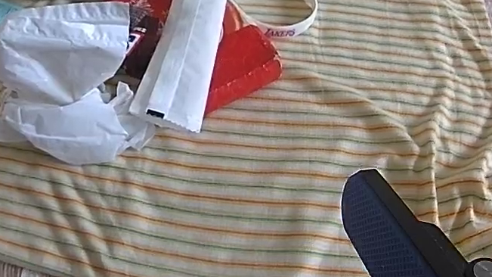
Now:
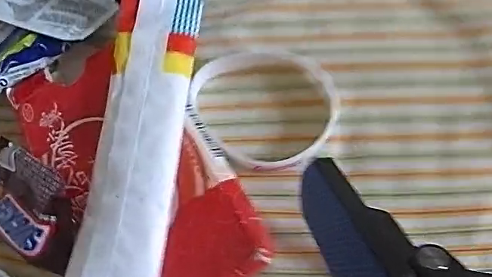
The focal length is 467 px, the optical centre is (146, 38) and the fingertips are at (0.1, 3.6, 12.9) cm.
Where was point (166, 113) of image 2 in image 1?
out of view
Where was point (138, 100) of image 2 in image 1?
out of view
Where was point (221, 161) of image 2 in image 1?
[248, 19]
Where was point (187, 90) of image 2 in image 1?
out of view
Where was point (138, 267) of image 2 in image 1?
[202, 56]
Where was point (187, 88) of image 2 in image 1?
out of view
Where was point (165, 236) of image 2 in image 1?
[217, 46]
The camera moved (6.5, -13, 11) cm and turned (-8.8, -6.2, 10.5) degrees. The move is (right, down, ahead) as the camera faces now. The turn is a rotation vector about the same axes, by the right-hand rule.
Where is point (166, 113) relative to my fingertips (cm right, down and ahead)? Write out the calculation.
Same point in image 1: out of view, so can't triangulate
Depth ≈ 19.9 cm
Right of the camera = (x − centre x) × depth ÷ focal length = (166 − 146) × 19.9 ÷ 467 = 0.9 cm
Down from the camera = (y − centre y) × depth ÷ focal length = (113 − 38) × 19.9 ÷ 467 = 3.2 cm
From the fingertips = (right, down, depth) − fingertips = (0.9, 3.2, 19.9) − (0.1, 3.6, 12.9) = (0.8, -0.4, 7.0) cm
If I closed now, would that point be between the fingertips? no
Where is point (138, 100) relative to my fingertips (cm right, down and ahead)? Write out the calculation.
Same point in image 1: out of view, so can't triangulate
Depth ≈ 20.4 cm
Right of the camera = (x − centre x) × depth ÷ focal length = (138 − 146) × 20.4 ÷ 467 = -0.3 cm
Down from the camera = (y − centre y) × depth ÷ focal length = (100 − 38) × 20.4 ÷ 467 = 2.7 cm
From the fingertips = (right, down, depth) − fingertips = (-0.3, 2.7, 20.4) − (0.1, 3.6, 12.9) = (-0.4, -0.9, 7.5) cm
If I closed now, would that point be between the fingertips? no
